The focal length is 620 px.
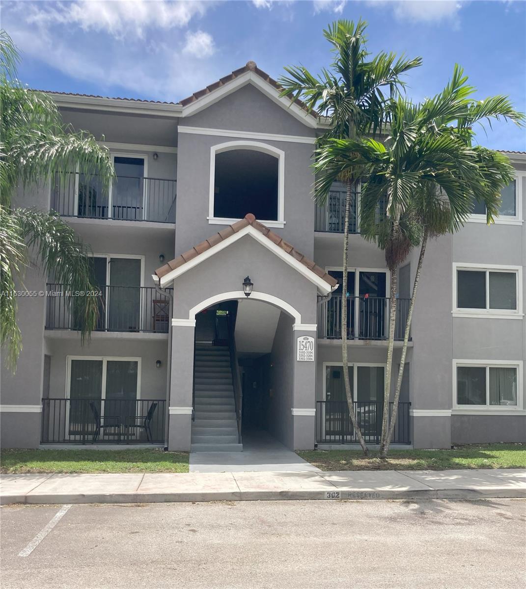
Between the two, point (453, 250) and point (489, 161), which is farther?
point (453, 250)

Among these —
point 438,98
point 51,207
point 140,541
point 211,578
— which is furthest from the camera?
point 51,207

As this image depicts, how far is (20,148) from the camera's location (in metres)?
12.4

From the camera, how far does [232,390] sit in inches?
671

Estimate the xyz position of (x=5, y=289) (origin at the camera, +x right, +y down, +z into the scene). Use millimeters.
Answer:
(-4504, -90, 10867)

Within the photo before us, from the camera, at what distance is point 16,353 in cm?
1144

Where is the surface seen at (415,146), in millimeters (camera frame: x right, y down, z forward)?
(3147, -3071, 12836)

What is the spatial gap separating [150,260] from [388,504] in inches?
383

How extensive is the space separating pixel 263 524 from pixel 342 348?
8493 mm

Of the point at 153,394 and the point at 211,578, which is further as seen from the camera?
the point at 153,394

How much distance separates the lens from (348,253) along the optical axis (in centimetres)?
1784

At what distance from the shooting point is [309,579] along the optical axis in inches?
247

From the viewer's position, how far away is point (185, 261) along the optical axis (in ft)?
46.0

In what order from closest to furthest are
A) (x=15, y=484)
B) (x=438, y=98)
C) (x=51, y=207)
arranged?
(x=15, y=484) → (x=438, y=98) → (x=51, y=207)

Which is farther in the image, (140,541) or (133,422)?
(133,422)

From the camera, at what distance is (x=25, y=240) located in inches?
544

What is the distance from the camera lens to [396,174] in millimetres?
12898

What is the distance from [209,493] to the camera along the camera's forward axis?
10.1m

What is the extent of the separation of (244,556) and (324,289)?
8.41 meters

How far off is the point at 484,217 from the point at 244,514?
12.3 m

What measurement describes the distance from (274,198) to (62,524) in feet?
43.0

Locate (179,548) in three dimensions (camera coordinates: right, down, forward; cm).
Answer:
(-98, 301, 737)

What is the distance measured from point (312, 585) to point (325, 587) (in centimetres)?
13
